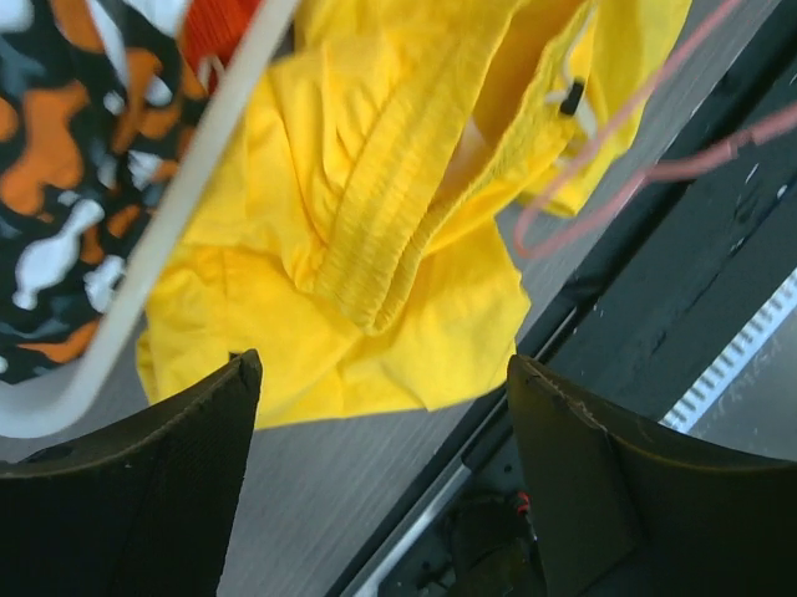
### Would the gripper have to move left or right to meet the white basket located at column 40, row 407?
Left.

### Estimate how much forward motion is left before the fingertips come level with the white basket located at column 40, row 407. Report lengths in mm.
~33 mm.

